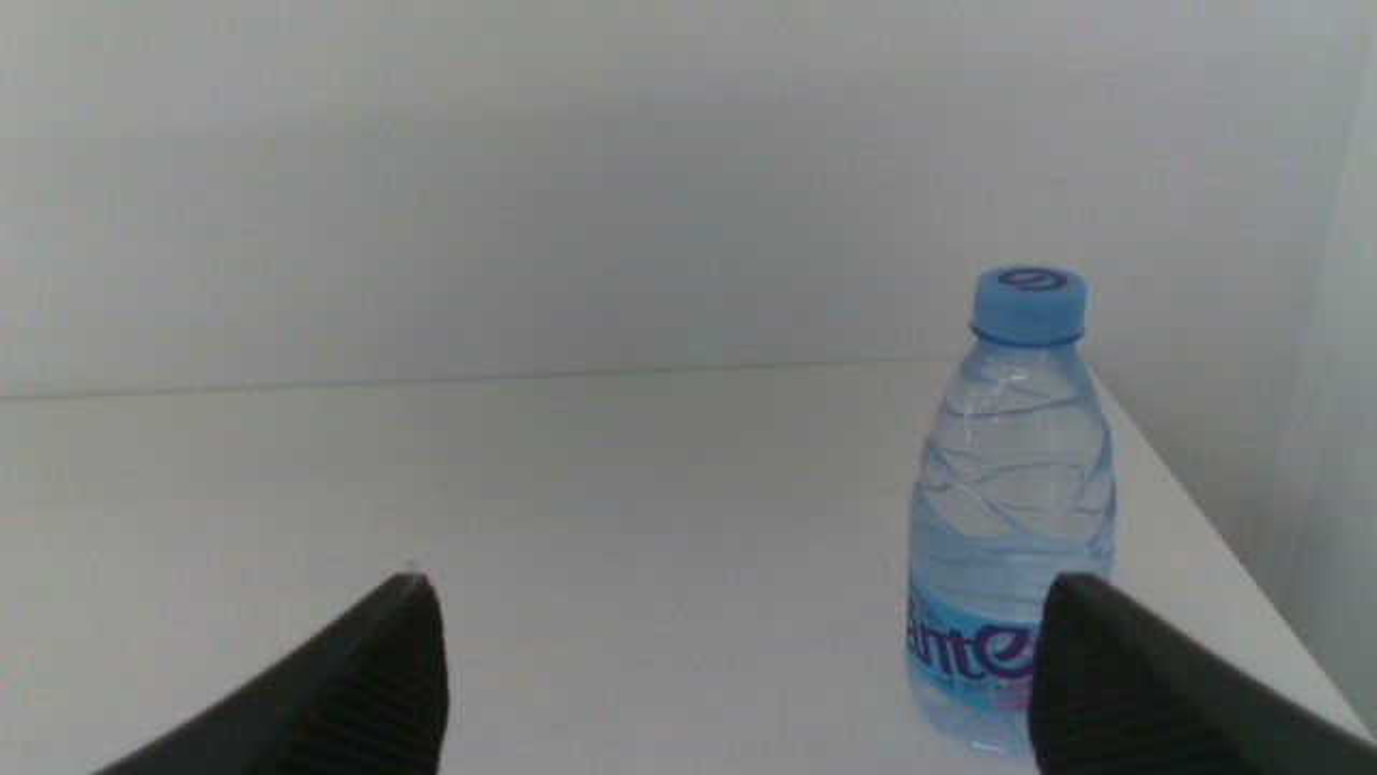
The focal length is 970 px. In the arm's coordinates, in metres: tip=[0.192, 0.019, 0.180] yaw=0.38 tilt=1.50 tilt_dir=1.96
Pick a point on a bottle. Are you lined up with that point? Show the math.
Bottle: pixel (1012, 509)
Going straight down, the gripper lands: below the picture
Error right in the picture ≈ 0.086 m
Error up in the picture ≈ 0.156 m
Picture right, in the arm's axes = (cos(yaw), sin(yaw)) = (cos(0.38), sin(0.38)) = (0.929, 0.371)
Picture up, in the arm's axes = (-sin(yaw), cos(yaw)) = (-0.371, 0.929)
Move = error right · picture right + error up · picture up = 0.086 · (0.929, 0.371) + 0.156 · (-0.371, 0.929) = (0.022, 0.177) m
New position = tip + move = (0.192, 0.019) + (0.022, 0.177) = (0.214, 0.196) m
Distance to move = √(0.022² + 0.177²) = 0.178 m
Lined up (within 0.02 m)? 0.178 ≥ 0.02, so no
